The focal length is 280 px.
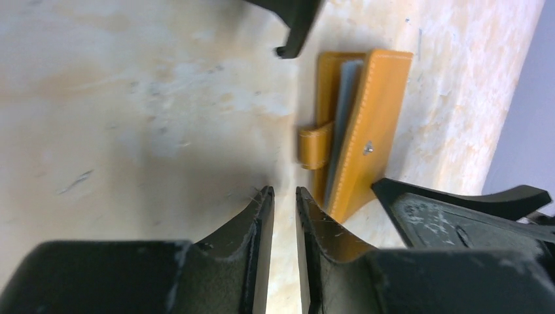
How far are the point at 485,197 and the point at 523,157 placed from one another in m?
0.42

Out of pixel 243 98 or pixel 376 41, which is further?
pixel 376 41

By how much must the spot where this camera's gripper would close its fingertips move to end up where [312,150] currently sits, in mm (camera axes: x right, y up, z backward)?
(17, 23, -8)

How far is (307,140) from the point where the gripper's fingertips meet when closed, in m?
0.03

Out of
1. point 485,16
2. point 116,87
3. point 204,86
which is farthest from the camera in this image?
point 485,16

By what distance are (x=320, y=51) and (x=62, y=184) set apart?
129mm

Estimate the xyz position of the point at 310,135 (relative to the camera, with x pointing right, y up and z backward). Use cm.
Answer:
(1.5, 1.2, -15.3)

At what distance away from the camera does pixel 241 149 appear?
135mm

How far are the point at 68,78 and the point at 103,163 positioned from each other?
0.096 ft

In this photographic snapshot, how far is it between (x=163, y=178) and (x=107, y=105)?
0.03 metres

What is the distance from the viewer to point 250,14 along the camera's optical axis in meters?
0.12

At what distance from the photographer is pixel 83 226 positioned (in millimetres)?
99

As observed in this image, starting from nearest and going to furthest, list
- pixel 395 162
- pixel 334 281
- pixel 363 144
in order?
pixel 334 281 → pixel 363 144 → pixel 395 162

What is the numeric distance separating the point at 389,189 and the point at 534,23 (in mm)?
457

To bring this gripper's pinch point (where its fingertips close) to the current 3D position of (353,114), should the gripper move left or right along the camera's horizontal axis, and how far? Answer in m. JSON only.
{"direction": "right", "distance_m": 0.037}

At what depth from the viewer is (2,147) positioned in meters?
0.08

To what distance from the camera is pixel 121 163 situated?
0.10 m

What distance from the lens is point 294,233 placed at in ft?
0.58

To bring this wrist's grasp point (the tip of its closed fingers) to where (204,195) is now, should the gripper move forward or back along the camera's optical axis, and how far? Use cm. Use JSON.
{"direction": "back", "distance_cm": 2.1}

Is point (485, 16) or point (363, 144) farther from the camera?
point (485, 16)

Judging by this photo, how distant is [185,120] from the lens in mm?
113

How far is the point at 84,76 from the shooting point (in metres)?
0.09

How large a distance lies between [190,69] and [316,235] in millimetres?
78

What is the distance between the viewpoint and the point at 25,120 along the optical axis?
82 millimetres

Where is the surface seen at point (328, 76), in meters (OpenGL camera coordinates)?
(0.026, 0.045, -0.157)

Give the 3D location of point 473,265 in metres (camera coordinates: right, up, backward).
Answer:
(0.022, -0.013, -0.032)

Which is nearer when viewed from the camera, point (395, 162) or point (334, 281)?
point (334, 281)
